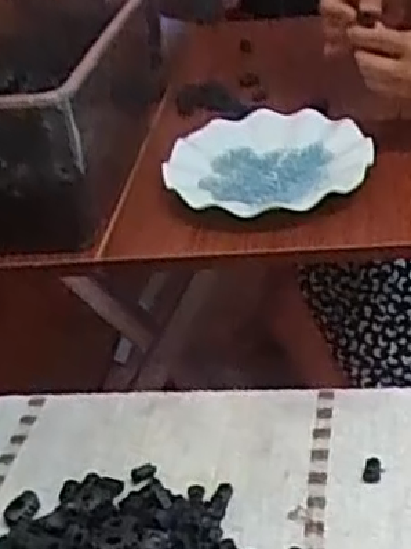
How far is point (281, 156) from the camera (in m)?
0.739
